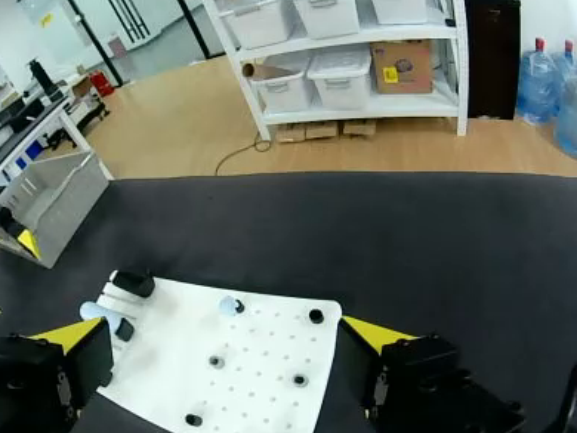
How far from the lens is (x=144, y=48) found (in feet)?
10.655

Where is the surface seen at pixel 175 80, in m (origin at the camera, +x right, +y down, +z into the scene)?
(-1.215, -1.535, 3.098)

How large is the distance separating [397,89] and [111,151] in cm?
231.4

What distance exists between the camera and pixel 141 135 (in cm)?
241.6

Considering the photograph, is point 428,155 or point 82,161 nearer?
point 82,161

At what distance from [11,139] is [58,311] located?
183.1 centimetres

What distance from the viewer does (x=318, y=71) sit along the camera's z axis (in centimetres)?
144.3

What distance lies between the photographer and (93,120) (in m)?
3.128

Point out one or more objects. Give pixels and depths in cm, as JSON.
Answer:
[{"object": "board", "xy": [221, 379], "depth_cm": 25.3}]

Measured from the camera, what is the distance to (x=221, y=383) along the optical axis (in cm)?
25.0

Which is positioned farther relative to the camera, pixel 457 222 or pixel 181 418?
pixel 457 222

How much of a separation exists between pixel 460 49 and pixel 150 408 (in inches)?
63.40

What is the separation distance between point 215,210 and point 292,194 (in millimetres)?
107

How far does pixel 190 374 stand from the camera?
0.260 m

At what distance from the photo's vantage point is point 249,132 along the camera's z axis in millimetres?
1967

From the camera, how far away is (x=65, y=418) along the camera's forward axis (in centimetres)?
5.6

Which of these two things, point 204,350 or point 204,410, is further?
point 204,350

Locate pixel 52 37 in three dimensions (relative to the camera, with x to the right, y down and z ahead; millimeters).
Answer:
(-3214, -2614, 2951)
